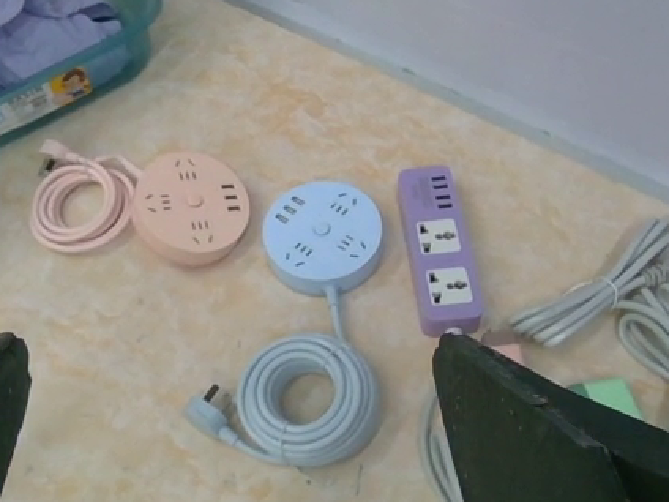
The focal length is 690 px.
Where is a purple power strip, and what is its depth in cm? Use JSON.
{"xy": [447, 288], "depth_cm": 57.3}
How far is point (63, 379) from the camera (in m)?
0.611
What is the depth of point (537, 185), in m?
0.649
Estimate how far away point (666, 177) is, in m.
0.631
